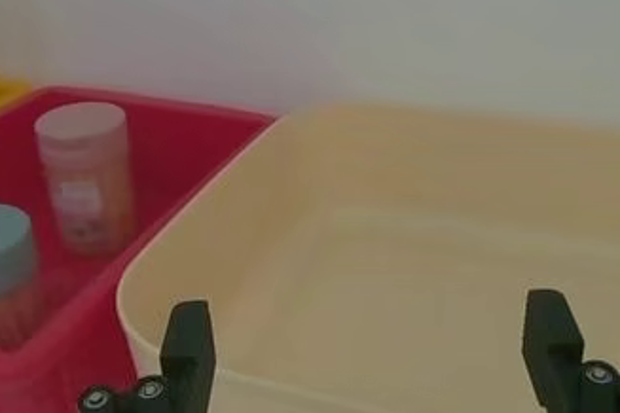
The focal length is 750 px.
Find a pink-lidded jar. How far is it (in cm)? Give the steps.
Position in the image: (80, 137)
Edges: (76, 105), (106, 252)
Size in pixels = sqrt((106 - 76)^2 + (252 - 105)^2) = 150 px
Physical size: about 8.7 cm
Depth = focal length * physical size / size in pixels = 750 * 8.7 / 150 = 43.5 cm
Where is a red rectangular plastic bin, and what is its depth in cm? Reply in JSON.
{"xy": [18, 404], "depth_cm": 27.0}
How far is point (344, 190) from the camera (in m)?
0.475
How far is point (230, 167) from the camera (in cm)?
37.9
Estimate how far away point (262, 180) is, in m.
0.416
